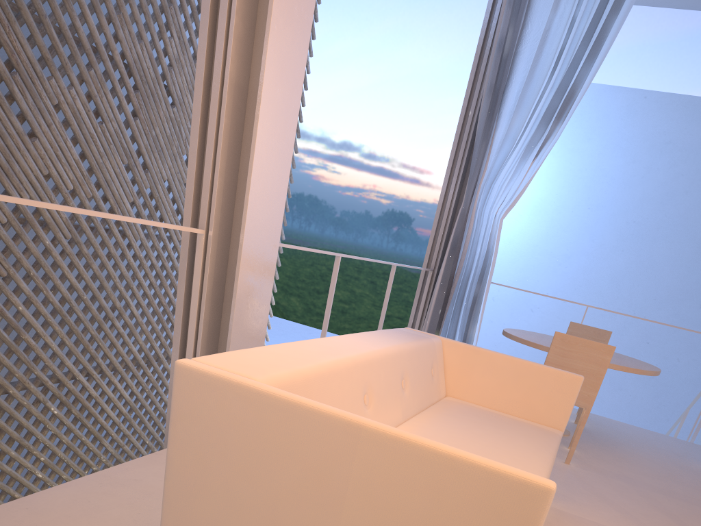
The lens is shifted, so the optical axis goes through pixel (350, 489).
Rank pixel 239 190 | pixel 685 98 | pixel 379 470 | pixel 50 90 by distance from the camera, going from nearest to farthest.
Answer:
pixel 379 470
pixel 239 190
pixel 50 90
pixel 685 98

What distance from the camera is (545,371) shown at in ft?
4.76

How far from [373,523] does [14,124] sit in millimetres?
2626

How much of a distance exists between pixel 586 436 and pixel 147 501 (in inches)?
75.3

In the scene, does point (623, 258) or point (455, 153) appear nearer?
point (455, 153)

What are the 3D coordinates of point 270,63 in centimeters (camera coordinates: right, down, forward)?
(-15, -81, 107)

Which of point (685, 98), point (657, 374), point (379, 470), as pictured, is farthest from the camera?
point (685, 98)

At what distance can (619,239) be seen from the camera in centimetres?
773

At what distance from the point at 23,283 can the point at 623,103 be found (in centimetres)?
799

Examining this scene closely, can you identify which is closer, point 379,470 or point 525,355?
point 379,470

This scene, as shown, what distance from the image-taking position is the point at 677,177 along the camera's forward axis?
729cm

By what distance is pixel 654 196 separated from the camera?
7440 mm

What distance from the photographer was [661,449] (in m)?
2.46

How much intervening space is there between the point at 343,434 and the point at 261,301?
79 centimetres

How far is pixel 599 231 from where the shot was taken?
780 centimetres

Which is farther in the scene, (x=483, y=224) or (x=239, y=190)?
(x=483, y=224)

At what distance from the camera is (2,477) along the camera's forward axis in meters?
2.87

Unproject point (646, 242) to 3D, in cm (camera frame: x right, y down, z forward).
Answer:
(400, -335, 762)

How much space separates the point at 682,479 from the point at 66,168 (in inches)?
117

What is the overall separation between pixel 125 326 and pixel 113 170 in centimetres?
85

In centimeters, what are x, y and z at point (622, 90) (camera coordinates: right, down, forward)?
(350, -513, 724)

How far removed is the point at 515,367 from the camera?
4.84ft

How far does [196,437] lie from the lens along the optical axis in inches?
29.5
